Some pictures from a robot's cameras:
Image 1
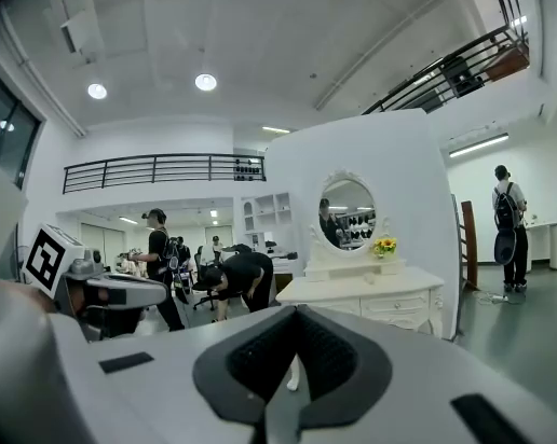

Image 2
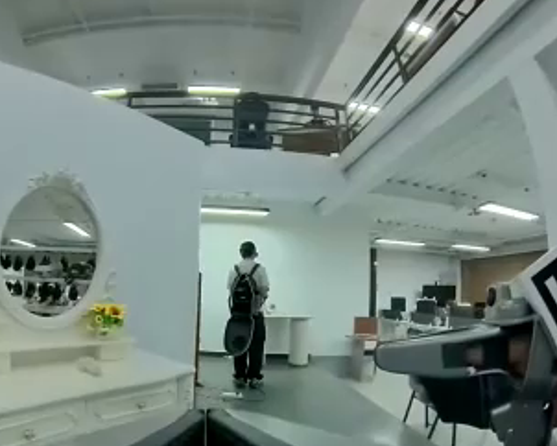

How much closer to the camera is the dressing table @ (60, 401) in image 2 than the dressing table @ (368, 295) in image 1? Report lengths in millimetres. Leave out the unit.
227
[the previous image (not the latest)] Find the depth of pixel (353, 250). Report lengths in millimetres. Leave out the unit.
1151
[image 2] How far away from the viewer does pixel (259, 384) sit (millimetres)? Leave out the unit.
2922
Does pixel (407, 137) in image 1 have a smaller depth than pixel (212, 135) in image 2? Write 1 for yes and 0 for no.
1
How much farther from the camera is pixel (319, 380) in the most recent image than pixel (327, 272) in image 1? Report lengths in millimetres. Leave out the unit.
2182
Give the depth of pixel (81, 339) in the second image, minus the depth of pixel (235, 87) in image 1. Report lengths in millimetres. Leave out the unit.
-3070
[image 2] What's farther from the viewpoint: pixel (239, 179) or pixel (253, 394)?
pixel (239, 179)
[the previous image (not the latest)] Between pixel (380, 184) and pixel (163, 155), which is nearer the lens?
pixel (380, 184)
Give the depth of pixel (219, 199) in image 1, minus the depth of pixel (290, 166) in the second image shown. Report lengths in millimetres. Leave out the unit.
719
